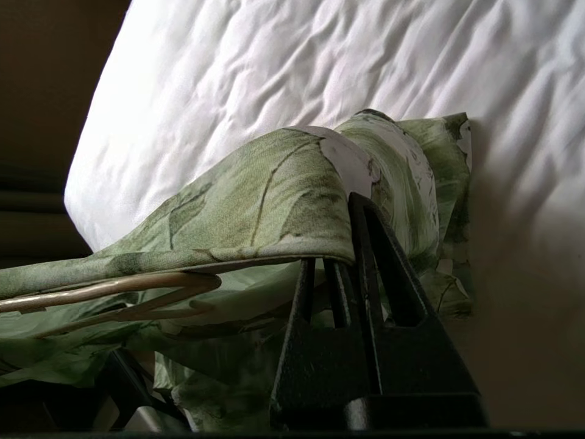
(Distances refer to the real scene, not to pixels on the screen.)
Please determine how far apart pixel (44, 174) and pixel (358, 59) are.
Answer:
1.299 meters
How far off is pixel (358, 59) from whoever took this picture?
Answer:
0.403 meters
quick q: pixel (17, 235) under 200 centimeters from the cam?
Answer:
yep
